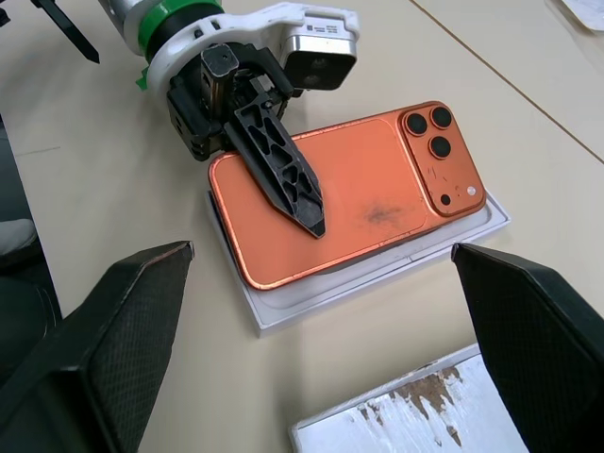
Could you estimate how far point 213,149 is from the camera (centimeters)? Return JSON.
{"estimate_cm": 21.2}
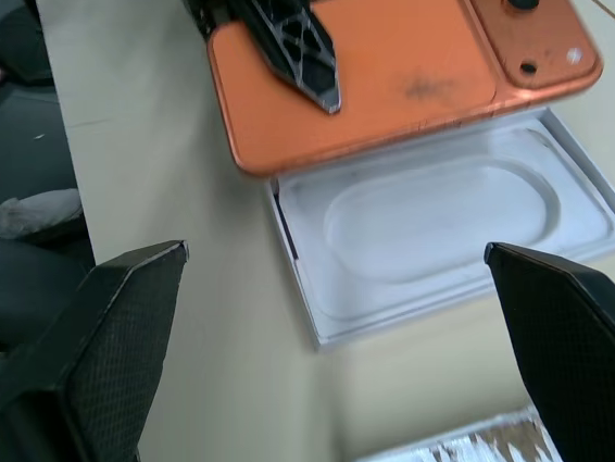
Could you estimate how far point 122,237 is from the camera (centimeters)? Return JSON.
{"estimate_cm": 24.6}
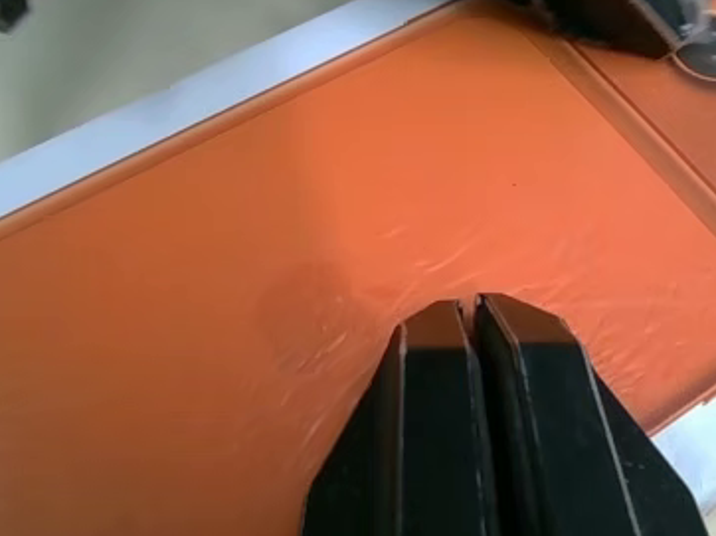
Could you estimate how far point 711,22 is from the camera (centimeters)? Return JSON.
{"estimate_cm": 12.5}
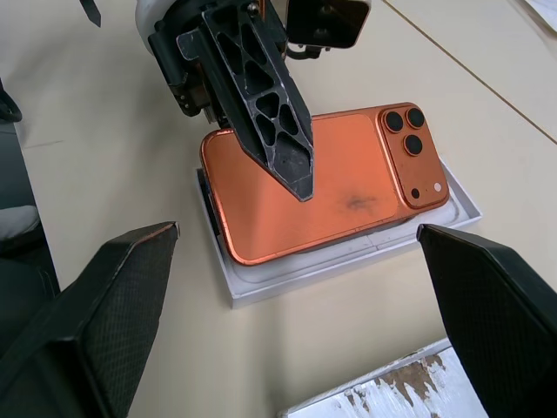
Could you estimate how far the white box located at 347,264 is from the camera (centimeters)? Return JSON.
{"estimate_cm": 22.8}
